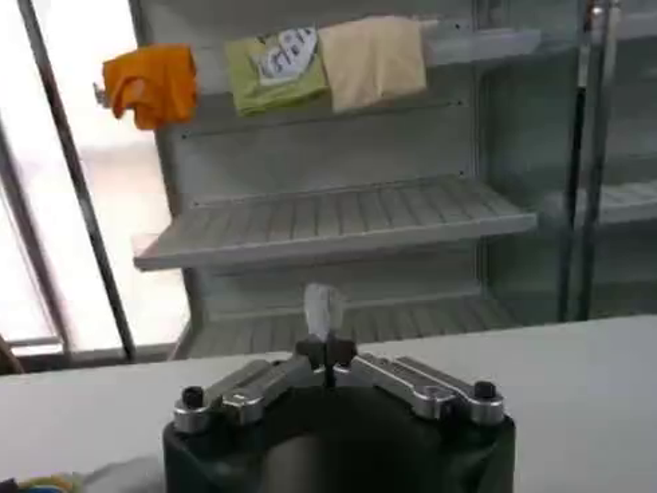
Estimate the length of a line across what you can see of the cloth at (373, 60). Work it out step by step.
Real size ≈ 18.5 cm
Endpoints: (327, 70), (421, 50)
Size in the image = √((421 − 327)² + (70 − 50)²) = 96 px
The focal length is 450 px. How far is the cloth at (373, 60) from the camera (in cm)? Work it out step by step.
Distance from the camera = focal length × real size / size in the image = 450 × 18.5 / 96 = 86.7 cm
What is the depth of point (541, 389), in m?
0.374
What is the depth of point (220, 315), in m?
1.450
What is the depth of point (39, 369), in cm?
190.1
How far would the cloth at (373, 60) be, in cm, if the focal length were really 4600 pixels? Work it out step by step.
Distance from the camera = focal length × real size / size in the image = 4600 × 18.5 / 96 = 886.5 cm
